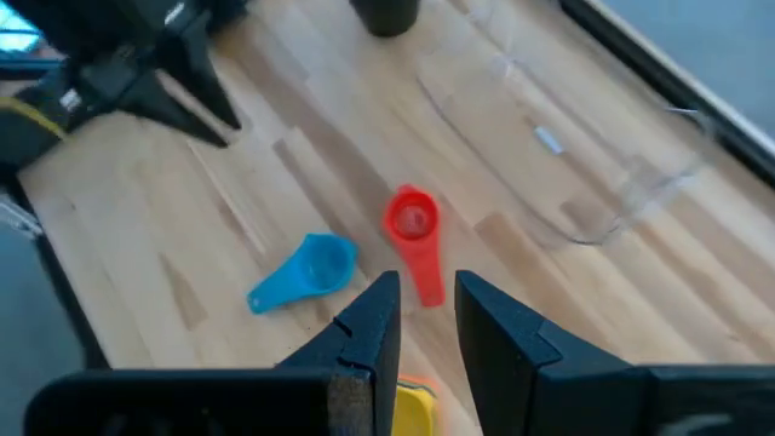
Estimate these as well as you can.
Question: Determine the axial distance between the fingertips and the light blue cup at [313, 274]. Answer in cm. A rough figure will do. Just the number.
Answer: 31

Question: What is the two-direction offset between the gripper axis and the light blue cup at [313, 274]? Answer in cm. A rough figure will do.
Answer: 10 to the left, 16 down

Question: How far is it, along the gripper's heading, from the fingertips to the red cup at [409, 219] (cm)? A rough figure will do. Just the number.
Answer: 34

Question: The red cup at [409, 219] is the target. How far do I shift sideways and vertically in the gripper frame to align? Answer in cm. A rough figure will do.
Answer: 1 to the right, 11 down

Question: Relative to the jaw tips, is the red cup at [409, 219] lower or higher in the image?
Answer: higher

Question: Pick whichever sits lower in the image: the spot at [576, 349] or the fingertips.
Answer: the spot at [576, 349]

